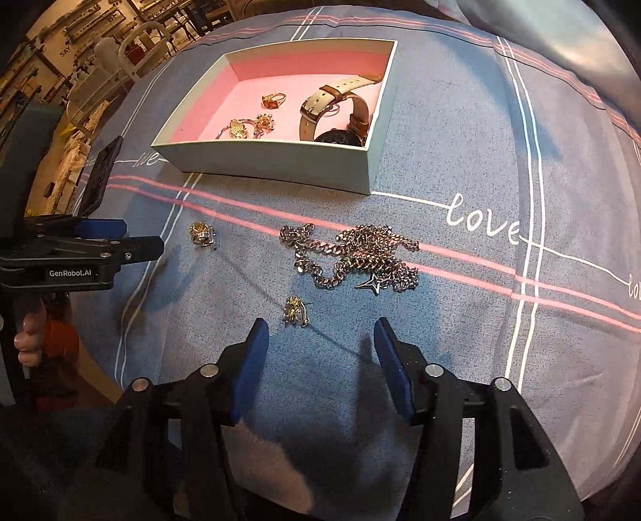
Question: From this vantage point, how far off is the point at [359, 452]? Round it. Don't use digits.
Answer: twelve centimetres

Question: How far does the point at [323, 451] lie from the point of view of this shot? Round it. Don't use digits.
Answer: twelve centimetres

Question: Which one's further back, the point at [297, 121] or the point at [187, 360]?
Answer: the point at [297, 121]

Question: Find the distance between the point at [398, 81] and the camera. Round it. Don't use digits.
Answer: nineteen centimetres

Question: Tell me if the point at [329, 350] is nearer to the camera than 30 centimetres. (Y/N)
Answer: Y

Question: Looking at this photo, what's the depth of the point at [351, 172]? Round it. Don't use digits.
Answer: fourteen centimetres

